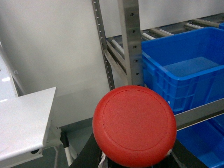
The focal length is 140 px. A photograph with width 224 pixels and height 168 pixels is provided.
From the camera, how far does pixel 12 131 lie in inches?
23.65

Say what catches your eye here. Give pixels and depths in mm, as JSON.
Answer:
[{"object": "red button", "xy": [134, 126], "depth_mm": 62}]

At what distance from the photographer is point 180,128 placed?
0.490 metres

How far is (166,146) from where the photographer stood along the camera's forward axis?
2.34 inches

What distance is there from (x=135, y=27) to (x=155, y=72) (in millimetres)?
161

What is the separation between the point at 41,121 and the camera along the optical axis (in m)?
0.627

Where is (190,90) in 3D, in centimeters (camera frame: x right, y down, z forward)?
(21.9, 1.0, 40.5)

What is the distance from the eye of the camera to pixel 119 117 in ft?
0.209

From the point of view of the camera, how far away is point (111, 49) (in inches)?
38.09

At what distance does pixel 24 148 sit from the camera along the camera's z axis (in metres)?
0.506

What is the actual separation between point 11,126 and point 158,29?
4.130 feet

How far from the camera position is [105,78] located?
135.6 centimetres

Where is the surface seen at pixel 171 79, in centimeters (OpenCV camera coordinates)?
(17.1, -2.1, 42.1)

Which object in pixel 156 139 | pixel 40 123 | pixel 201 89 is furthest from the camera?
pixel 40 123

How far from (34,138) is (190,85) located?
22.69 inches

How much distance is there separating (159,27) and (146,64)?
3.041 ft

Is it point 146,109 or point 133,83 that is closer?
point 146,109

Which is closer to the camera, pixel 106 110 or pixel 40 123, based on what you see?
pixel 106 110
